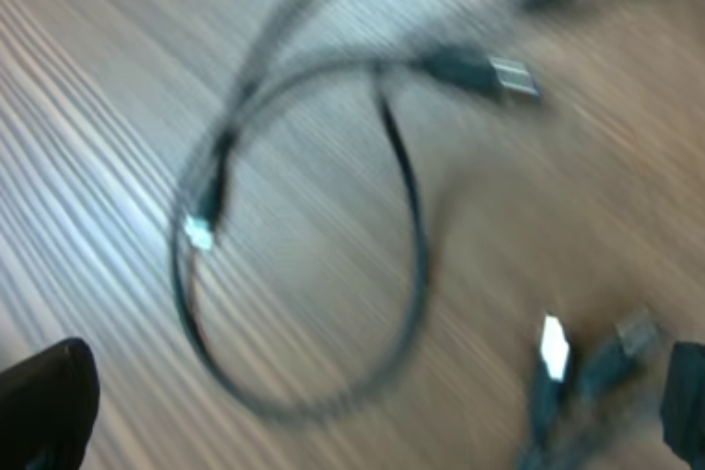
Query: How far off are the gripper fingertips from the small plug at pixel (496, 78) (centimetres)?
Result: 13.6 cm
